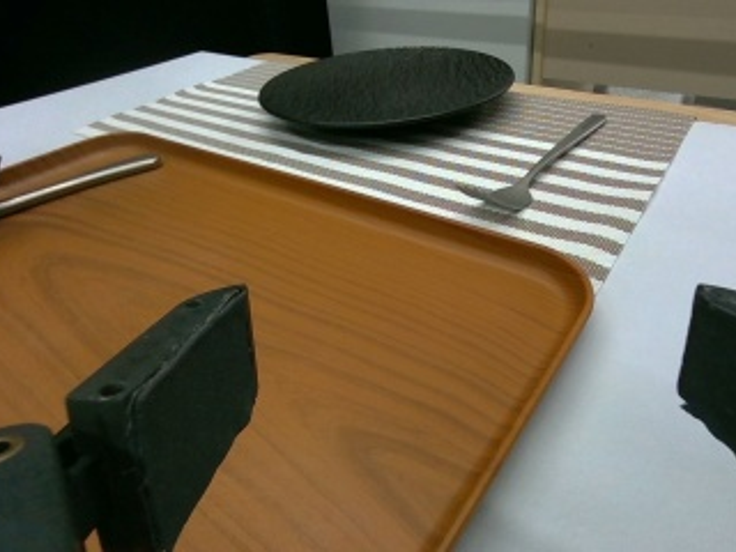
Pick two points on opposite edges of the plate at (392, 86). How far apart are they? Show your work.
True size ≈ 20.1 cm
Edge pixels: (261, 103), (512, 72)
Size in the image = √((512 − 261)² + (103 − 72)²) = 253 px
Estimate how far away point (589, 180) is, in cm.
30.0
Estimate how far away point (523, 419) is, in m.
0.151
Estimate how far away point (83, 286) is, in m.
0.238
